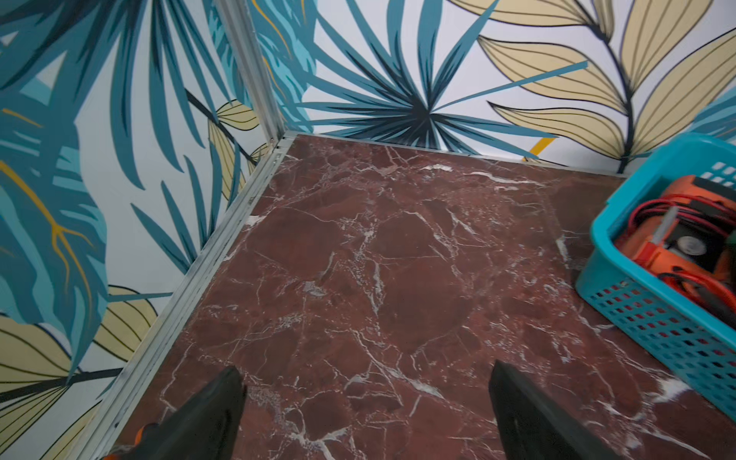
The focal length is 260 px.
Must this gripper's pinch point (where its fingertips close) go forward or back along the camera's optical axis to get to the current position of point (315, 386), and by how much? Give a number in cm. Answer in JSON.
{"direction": "forward", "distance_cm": 18.2}

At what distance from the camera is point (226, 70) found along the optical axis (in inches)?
16.79

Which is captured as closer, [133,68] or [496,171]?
[133,68]

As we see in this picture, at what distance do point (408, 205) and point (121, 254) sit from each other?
382mm

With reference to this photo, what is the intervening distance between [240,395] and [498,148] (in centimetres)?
52.4

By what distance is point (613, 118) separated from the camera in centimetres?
40.4

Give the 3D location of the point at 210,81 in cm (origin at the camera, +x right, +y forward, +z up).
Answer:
(-24.3, 39.8, 21.3)

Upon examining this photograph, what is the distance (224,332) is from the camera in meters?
0.310

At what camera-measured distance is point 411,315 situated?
31.6cm

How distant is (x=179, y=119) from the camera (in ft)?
1.171

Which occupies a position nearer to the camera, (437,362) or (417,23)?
(437,362)

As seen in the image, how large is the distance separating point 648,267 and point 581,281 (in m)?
0.059

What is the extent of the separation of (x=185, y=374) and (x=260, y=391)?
8.9cm

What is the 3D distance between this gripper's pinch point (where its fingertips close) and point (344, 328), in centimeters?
22.5

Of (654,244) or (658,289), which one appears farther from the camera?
(654,244)

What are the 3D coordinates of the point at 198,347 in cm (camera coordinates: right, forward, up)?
(-19.8, 30.2, -13.0)

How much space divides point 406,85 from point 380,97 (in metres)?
0.050

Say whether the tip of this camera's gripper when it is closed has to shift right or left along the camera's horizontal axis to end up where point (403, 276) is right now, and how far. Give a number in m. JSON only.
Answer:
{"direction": "right", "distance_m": 0.049}

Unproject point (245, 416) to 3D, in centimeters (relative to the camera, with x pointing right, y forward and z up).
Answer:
(-12.5, 26.4, -18.0)

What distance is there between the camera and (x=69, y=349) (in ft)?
0.899

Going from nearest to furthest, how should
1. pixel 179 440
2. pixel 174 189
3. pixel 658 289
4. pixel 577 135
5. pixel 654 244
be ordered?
pixel 179 440 < pixel 658 289 < pixel 654 244 < pixel 174 189 < pixel 577 135

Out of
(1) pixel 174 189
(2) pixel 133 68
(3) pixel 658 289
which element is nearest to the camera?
(3) pixel 658 289

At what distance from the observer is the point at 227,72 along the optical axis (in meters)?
0.429

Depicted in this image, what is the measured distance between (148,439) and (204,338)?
0.289 metres

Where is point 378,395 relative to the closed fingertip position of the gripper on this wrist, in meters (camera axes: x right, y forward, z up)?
(0.012, 0.176, -0.114)

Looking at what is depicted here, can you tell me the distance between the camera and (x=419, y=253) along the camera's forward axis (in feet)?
1.193

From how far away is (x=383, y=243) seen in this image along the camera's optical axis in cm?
37.5
